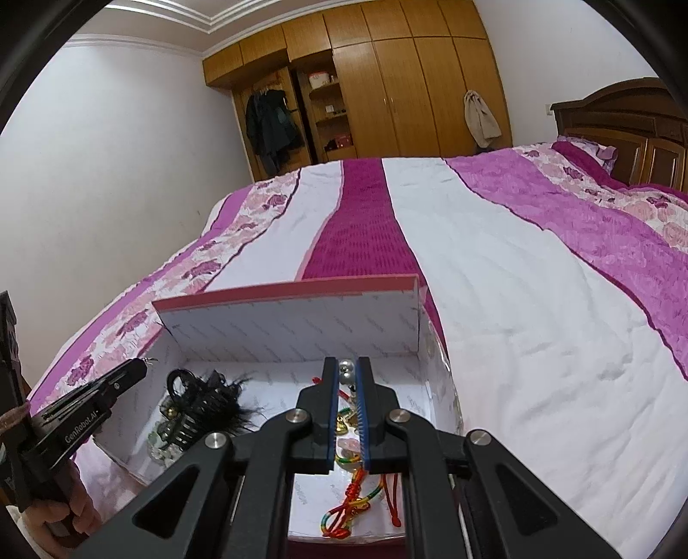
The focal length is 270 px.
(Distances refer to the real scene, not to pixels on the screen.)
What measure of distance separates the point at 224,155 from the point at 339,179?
7.117 ft

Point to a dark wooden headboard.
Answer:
[623,125]

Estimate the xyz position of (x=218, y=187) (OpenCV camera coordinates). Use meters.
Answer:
(-1.288, -1.140, 2.304)

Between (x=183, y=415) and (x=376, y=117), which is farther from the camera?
(x=376, y=117)

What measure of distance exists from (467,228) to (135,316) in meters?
0.678

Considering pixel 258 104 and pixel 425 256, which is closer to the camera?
pixel 425 256

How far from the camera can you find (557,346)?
0.175 m

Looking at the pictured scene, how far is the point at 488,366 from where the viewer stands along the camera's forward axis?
18.7cm

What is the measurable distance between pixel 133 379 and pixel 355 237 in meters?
0.448

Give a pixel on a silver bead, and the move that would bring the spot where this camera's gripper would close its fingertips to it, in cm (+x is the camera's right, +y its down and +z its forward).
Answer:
[346,370], offset (0.0, -0.3, -0.8)

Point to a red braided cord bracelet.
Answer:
(356, 503)

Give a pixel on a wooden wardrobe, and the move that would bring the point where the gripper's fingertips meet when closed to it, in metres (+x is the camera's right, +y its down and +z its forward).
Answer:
(387, 86), offset (0.392, -1.979, 1.685)

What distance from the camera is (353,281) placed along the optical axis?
18.9 centimetres

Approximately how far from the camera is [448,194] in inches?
29.18

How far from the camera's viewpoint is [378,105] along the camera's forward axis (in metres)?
1.930

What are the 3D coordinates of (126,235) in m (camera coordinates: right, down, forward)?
(-1.494, -0.435, 1.314)

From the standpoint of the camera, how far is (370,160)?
1.067 m

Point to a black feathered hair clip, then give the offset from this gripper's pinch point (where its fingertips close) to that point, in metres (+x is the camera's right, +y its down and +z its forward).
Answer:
[201, 408], offset (-0.109, 0.046, 0.037)

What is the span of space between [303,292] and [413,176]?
91.7cm

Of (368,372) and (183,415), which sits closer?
(368,372)

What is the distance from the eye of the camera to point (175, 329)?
0.249 metres

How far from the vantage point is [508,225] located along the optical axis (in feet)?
1.431
